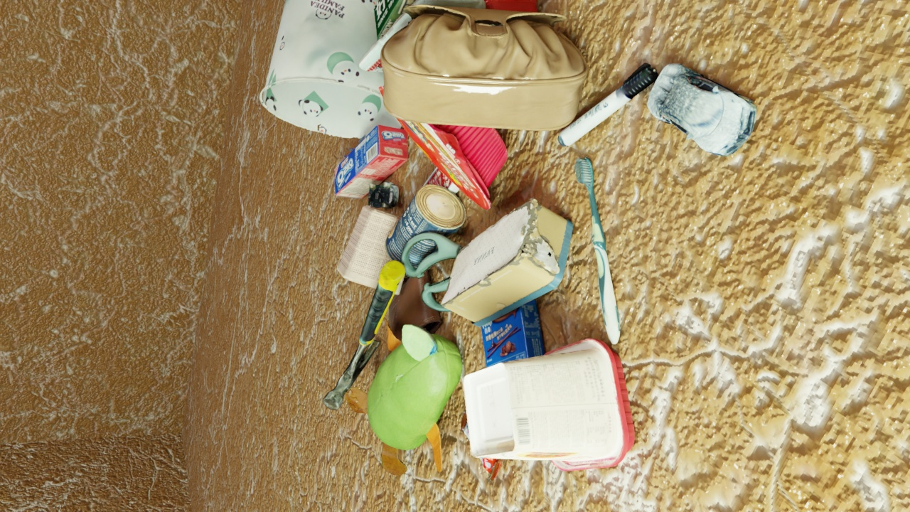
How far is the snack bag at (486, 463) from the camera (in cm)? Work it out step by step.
Edge pixels: (463, 414), (497, 473)
Actual size across the line of sight ≈ 8.1 cm
Apparent size = sqrt((497 - 463)^2 + (473 - 414)^2) = 68 px
Focal length ≈ 650 px
Distance from the camera = focal length * actual size / apparent size = 650 * 8.1 / 68 = 77.4 cm
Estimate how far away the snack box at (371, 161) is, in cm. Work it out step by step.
Edge pixels: (334, 193), (405, 132)
Actual size across the line of sight ≈ 16.0 cm
Apparent size = sqrt((405 - 334)^2 + (193 - 132)^2) = 94 px
Distance from the camera = focal length * actual size / apparent size = 650 * 16.0 / 94 = 110.6 cm
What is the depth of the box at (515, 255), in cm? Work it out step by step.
Edge pixels: (442, 304), (572, 224)
Actual size across the line of sight ≈ 16.8 cm
Apparent size = sqrt((572 - 442)^2 + (304 - 224)^2) = 153 px
Distance from the camera = focal length * actual size / apparent size = 650 * 16.8 / 153 = 71.4 cm
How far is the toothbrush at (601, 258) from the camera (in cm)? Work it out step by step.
Edge pixels: (582, 158), (615, 345)
Actual size across the line of sight ≈ 18.4 cm
Apparent size = sqrt((615 - 582)^2 + (345 - 158)^2) = 190 px
Distance from the camera = focal length * actual size / apparent size = 650 * 18.4 / 190 = 62.9 cm
